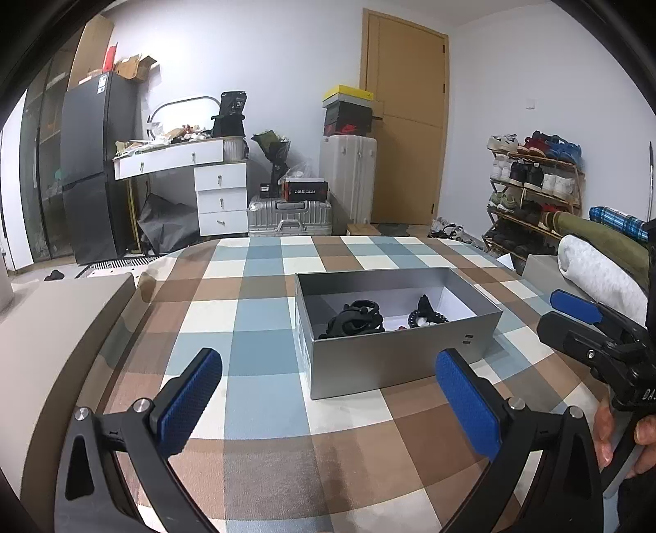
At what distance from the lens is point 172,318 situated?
255mm

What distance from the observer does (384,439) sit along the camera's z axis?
0.153 m

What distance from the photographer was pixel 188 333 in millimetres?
237

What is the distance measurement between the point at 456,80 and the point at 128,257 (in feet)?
10.314

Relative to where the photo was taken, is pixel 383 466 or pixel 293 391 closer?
pixel 383 466

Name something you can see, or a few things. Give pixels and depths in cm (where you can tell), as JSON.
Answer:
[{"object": "white suitcase", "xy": [349, 176], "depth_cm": 149.2}, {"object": "silver suitcase", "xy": [289, 215], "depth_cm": 133.7}, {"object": "dark fridge", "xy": [96, 164]}, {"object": "checked cloth", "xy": [266, 311], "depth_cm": 28.8}, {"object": "tangled jewelry", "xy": [354, 322], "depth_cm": 20.0}]

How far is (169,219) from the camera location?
58.31 inches

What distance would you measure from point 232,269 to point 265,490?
0.322 meters

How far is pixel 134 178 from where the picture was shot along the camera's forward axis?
4.254 feet

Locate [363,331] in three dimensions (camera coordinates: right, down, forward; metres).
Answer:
(0.027, 0.041, 0.197)

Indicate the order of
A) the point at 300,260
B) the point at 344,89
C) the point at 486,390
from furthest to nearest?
the point at 344,89 > the point at 300,260 > the point at 486,390

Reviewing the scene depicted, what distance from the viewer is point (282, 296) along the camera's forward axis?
0.320 meters

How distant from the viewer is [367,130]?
1.522 meters

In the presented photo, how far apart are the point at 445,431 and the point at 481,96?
7.774ft

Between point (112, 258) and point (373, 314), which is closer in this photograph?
point (373, 314)

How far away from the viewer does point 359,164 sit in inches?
57.71

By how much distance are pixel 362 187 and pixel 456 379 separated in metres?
1.603

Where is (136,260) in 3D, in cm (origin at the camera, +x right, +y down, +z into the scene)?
(-130.8, -13.7, 135.5)
